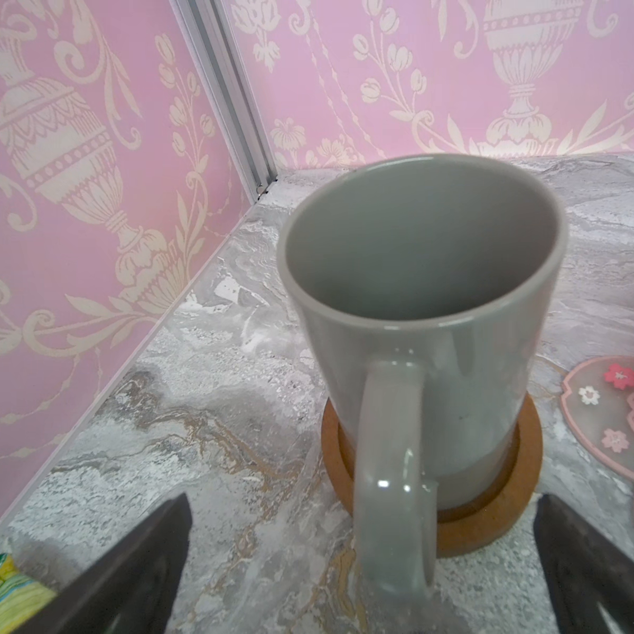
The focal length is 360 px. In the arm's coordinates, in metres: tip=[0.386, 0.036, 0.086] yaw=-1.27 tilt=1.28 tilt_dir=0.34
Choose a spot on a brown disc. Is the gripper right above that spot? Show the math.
Brown disc: at (516, 494)
Where the gripper would land: (362, 512)
Error right in the image ≈ 0.058 m
Error up in the image ≈ 0.025 m
Image right, in the arm's axes = (cos(yaw), sin(yaw)) = (cos(-1.27), sin(-1.27)) = (0.296, -0.955)
Image up, in the arm's axes = (-sin(yaw), cos(yaw)) = (0.955, 0.296)
Move = error right · image right + error up · image up = 0.058 · (0.296, -0.955) + 0.025 · (0.955, 0.296) = (0.041, -0.048) m
Target = tip + move = (0.386, 0.036) + (0.041, -0.048) = (0.427, -0.012) m
Distance to move = √(0.041² + (-0.048)²) = 0.063 m
Lined up (within 0.02 m)? 0.063 ≥ 0.02, so no
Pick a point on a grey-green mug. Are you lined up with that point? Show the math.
Grey-green mug: at (423, 329)
Where the gripper would land: (362, 512)
Error right in the image ≈ 0.020 m
Error up in the image ≈ 0.018 m
Image right, in the arm's axes = (cos(yaw), sin(yaw)) = (cos(-1.27), sin(-1.27)) = (0.296, -0.955)
Image up, in the arm's axes = (-sin(yaw), cos(yaw)) = (0.955, 0.296)
Move = error right · image right + error up · image up = 0.020 · (0.296, -0.955) + 0.018 · (0.955, 0.296) = (0.023, -0.014) m
Target = tip + move = (0.386, 0.036) + (0.023, -0.014) = (0.409, 0.022) m
Distance to move = √(0.023² + (-0.014)²) = 0.027 m
Lined up (within 0.02 m)? 0.027 ≥ 0.02, so no
